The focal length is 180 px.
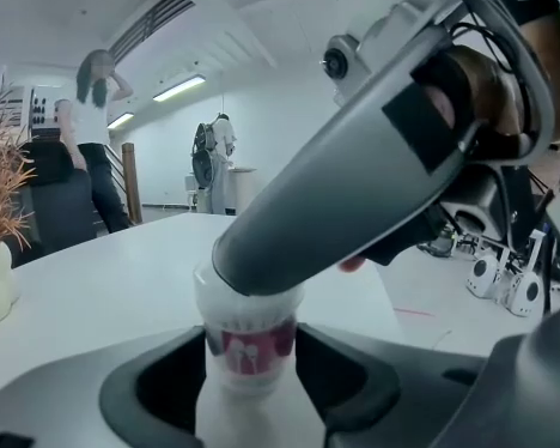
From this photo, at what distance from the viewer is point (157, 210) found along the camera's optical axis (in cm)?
350.8

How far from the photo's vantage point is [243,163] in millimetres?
2821

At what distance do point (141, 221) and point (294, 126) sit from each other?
2.699 metres

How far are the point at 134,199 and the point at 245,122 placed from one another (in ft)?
6.823

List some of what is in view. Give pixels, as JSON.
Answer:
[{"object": "clear cotton swab container", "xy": [249, 349]}]

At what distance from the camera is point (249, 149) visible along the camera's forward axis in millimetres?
2739

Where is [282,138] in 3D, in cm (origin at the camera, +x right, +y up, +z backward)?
(6.6, 125.8, -256.1)

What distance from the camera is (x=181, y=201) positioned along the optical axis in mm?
3340

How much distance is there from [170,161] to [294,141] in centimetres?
250.4

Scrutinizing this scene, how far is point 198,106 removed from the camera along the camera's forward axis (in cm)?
276.6

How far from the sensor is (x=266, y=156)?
2697 millimetres

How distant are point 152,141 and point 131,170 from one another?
5.455 ft

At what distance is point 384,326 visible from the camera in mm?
157

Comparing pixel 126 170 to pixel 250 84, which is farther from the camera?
pixel 250 84

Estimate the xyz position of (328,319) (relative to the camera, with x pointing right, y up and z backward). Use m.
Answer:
(0.051, -0.094, -0.166)

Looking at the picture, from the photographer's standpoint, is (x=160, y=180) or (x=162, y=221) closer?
(x=162, y=221)

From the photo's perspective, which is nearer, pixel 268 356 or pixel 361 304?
pixel 268 356

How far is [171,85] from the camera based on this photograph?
251.1 cm
